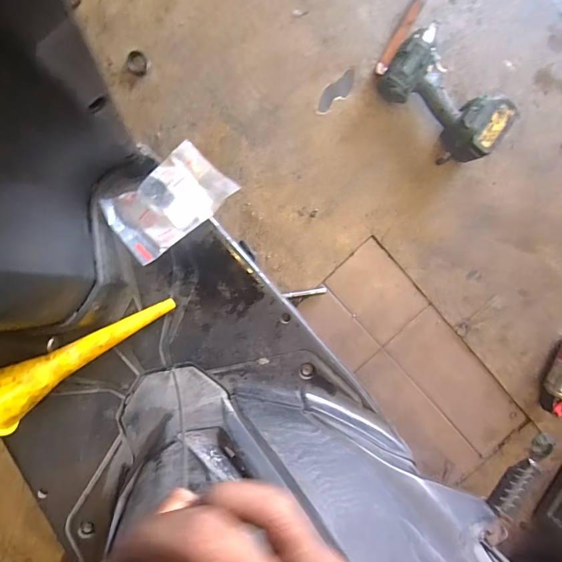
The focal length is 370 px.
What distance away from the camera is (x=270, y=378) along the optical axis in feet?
1.55

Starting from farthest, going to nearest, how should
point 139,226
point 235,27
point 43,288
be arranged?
point 235,27 > point 139,226 > point 43,288

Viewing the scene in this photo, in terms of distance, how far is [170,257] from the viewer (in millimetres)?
468

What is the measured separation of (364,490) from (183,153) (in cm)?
41.9

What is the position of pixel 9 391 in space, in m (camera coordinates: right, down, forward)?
(-0.297, 0.121, 0.407)

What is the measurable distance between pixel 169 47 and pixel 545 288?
94.4 cm

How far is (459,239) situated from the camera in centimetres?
81.9

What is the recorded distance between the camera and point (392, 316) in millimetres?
810

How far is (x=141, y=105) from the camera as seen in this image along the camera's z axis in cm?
68.3

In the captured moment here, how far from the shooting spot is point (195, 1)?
0.67 metres

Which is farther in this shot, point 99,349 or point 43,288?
point 99,349

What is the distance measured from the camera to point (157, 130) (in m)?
0.69

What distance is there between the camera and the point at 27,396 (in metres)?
0.41

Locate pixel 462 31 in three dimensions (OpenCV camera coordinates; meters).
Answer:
(0.369, -0.507, 0.755)

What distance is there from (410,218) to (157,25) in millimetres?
611

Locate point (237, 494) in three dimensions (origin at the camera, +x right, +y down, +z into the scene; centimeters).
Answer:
(-1.6, 7.7, 13.4)

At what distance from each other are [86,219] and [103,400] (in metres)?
0.23

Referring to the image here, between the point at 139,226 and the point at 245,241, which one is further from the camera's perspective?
the point at 245,241

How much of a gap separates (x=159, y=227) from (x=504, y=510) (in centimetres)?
53.1

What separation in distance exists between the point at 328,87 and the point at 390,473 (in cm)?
66.9

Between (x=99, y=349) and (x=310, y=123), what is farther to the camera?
(x=310, y=123)

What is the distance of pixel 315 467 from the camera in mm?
361

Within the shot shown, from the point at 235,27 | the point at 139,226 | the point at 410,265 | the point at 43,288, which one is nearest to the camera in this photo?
the point at 43,288
